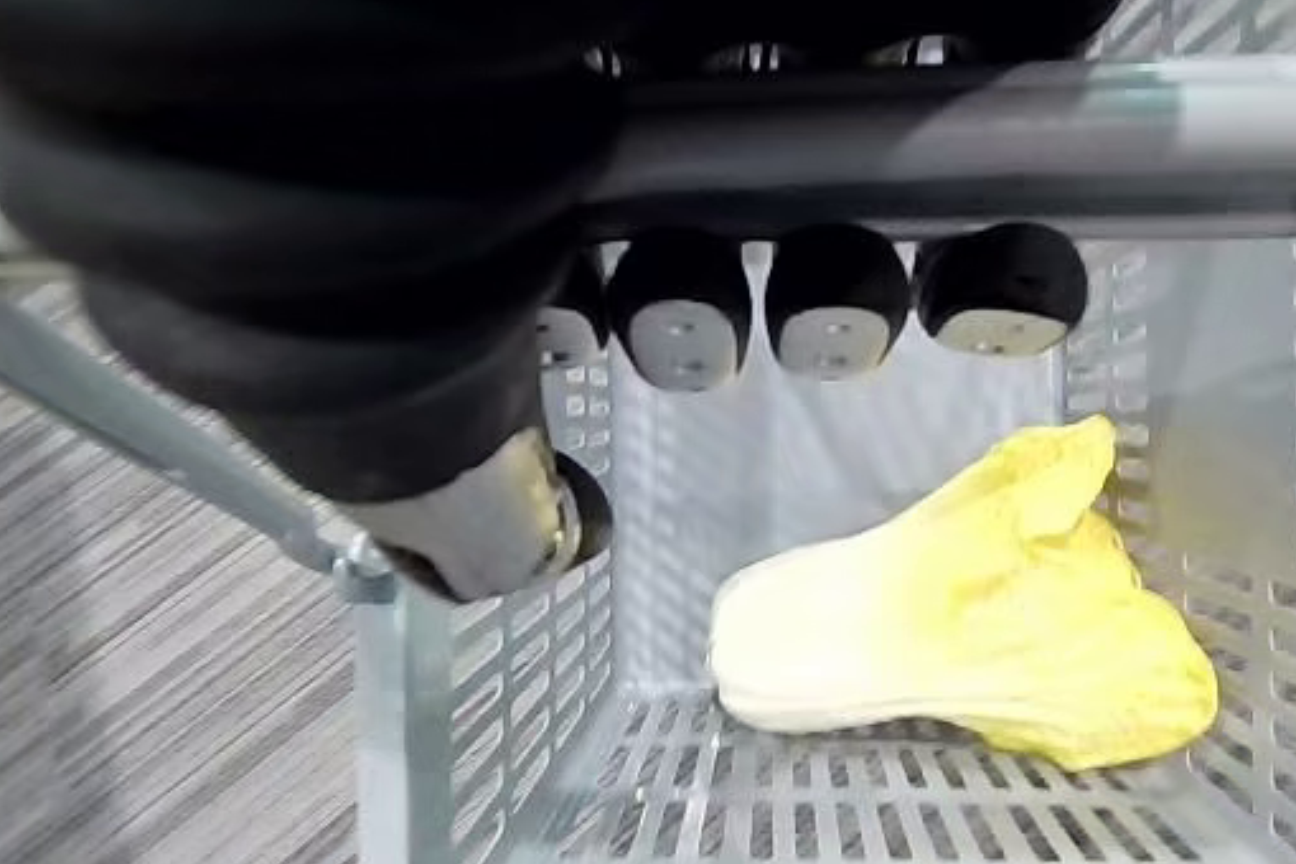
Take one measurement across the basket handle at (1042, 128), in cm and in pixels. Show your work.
Physical size: about 1.5 cm
Opposite edges: (1041, 67), (1045, 219)
Size in the image = sqrt((1045 - 1041)^2 + (219 - 67)^2) = 152 px
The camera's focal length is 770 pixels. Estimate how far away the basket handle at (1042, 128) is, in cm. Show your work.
Depth = focal length * physical size / size in the image = 770 * 1.5 / 152 = 7.6 cm
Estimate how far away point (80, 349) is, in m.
0.12
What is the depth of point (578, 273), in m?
0.09
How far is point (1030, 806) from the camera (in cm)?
25.7
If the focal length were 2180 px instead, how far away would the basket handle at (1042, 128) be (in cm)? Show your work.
Depth = focal length * physical size / size in the image = 2180 * 1.5 / 152 = 21.5 cm
